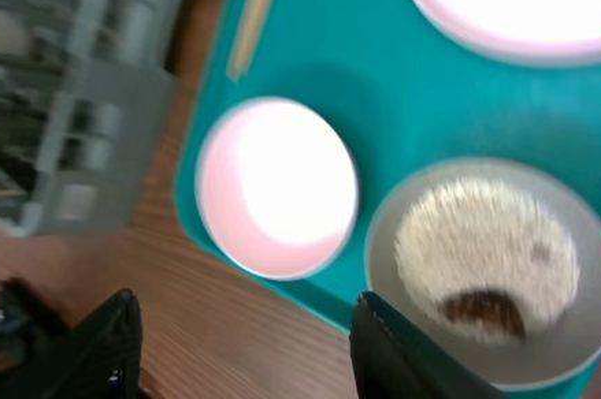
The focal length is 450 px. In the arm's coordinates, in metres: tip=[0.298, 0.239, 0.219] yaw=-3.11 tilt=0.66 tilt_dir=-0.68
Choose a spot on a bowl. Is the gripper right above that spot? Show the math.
Bowl: pixel (529, 365)
Where the gripper would land: (413, 205)
Gap right in the picture ≈ 0.061 m
Gap up in the picture ≈ -0.079 m
Picture right, in the arm's axes = (cos(yaw), sin(yaw)) = (cos(-3.11), sin(-3.11)) = (-1.000, -0.032)
Picture up, in the arm's axes = (-sin(yaw), cos(yaw)) = (0.032, -1.000)
Move = gap right × picture right + gap up × picture up = 0.061 × (-1.000, -0.032) + (-0.079) × (0.032, -1.000) = (-0.064, 0.077) m
Goal = tip + move = (0.298, 0.239) + (-0.064, 0.077) = (0.234, 0.316) m
Length of the move = √((-0.064)² + 0.077²) = 0.100 m
Lined up (within 0.02 m)? 0.100 ≥ 0.02, so no
